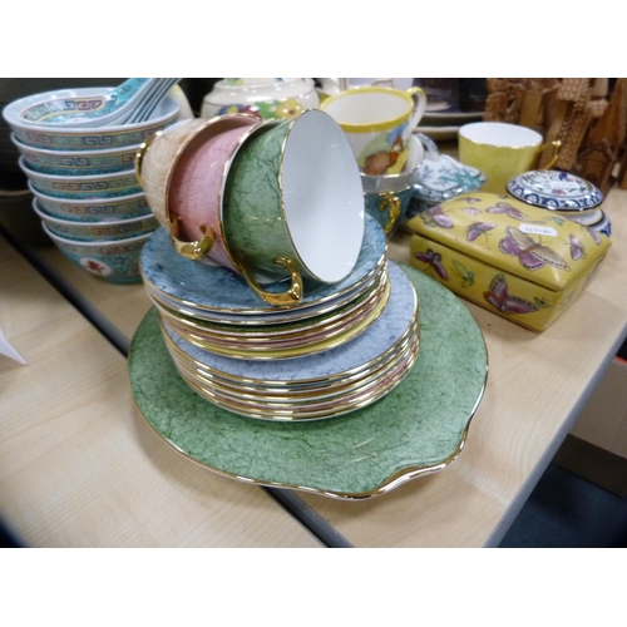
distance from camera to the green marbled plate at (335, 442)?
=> approximately 38.0 centimeters
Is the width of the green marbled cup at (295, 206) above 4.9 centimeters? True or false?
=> true
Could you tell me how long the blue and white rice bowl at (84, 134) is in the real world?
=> approximately 11.0 centimeters
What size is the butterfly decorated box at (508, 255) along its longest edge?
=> approximately 13.5 centimeters
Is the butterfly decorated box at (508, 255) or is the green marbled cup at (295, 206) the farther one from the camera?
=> the butterfly decorated box
